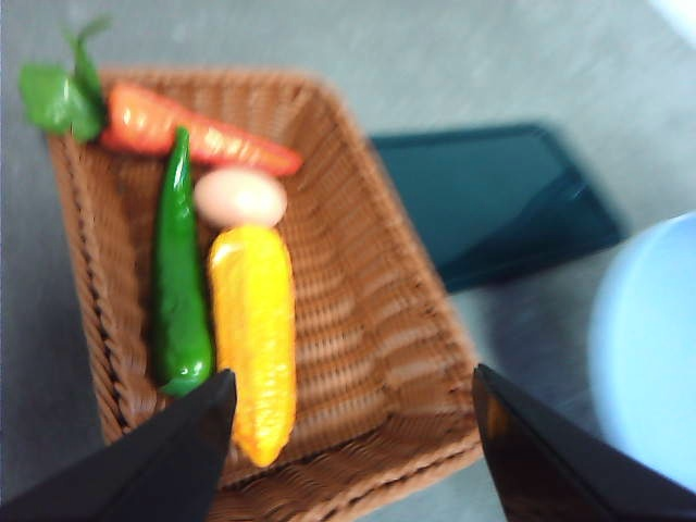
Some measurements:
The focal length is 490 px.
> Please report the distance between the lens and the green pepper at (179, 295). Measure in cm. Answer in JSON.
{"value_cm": 28.5}
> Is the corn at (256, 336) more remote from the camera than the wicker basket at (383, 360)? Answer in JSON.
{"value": false}
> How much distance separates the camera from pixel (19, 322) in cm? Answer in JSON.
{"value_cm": 29.0}
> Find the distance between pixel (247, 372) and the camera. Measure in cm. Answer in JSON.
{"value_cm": 26.4}
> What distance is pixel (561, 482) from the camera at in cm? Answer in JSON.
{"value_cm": 8.0}
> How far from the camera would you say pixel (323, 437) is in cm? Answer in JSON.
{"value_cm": 30.4}
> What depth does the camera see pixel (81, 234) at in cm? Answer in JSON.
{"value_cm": 26.2}
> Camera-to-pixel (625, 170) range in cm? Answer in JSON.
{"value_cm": 58.2}
